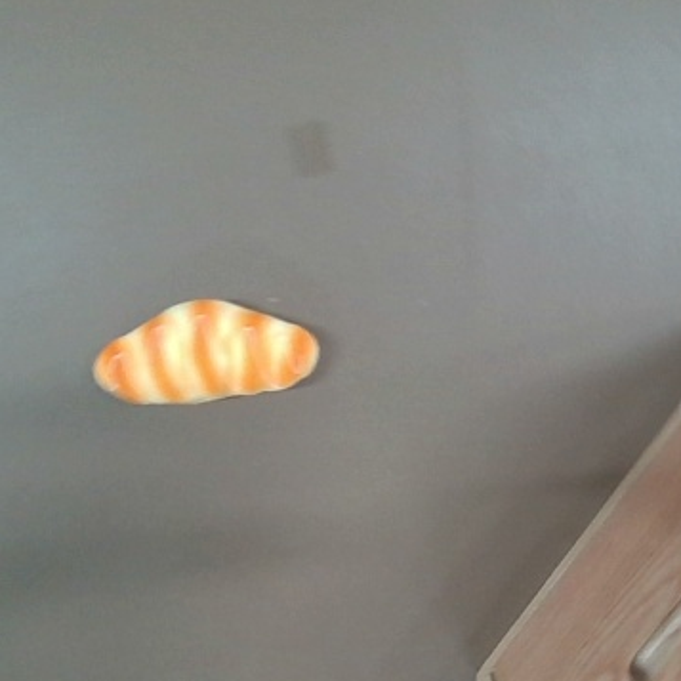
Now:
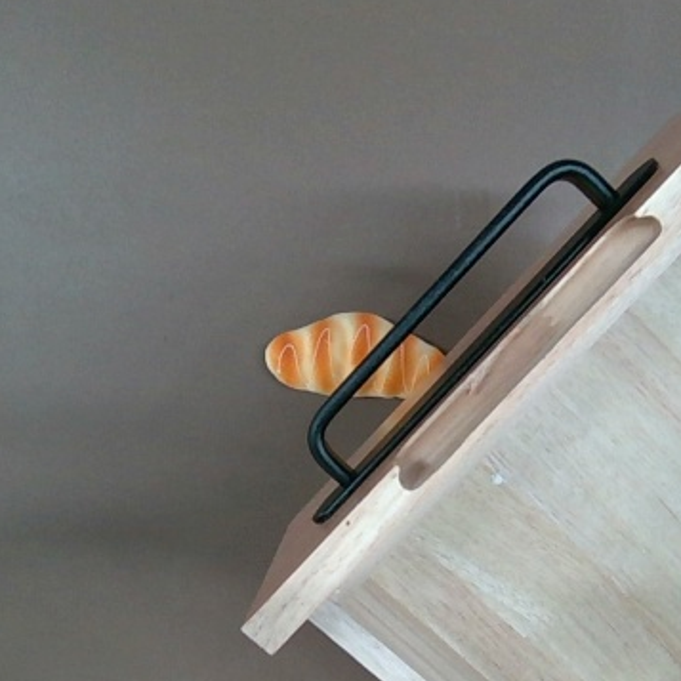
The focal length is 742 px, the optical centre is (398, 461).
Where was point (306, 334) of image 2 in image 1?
[136, 338]
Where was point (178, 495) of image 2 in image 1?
[44, 543]
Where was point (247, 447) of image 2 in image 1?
[107, 477]
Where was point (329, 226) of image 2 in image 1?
[140, 201]
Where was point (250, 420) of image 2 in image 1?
[104, 446]
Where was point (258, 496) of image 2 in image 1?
[134, 530]
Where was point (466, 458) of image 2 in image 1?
moved
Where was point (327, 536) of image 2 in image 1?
moved
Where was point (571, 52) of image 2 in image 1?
out of view
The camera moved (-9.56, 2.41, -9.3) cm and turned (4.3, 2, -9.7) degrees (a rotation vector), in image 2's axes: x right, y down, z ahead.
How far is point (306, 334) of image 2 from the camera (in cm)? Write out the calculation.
Match in image 1: (136, 338)
Lens distortion: small
With the camera's turn undone = (136, 338) rotated by (-4.3, -2, 9.7) degrees = (130, 349)
Disparity in x = 130 - 306 = -176 px
Pixels from centre = 130 - 398 = -268 px
Depth = (focal length * move right - pixels from centre * move ahead) / disparity = (742 * (-9.56) - (-268) * (-9.3)) / (-176) = (-7093.52 - 2492.4) / (-176) = -9585.92 / (-176) = 54.5 cm
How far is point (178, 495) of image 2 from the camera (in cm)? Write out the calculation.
Match in image 1: (44, 543)
Lens distortion: small
With the camera's turn undone = (44, 543) rotated by (-4.3, -2, 9.7) degrees = (-5, 537)
Disparity in x = -5 - 178 = -183 px
Pixels from centre = -5 - 398 = -403 px
Depth = (focal length * move right - pixels from centre * move ahead) / disparity = (742 * (-9.56) - (-403) * (-9.3)) / (-183) = (-7093.52 - 3747.9) / (-183) = -10841.42 / (-183) = 59.2 cm
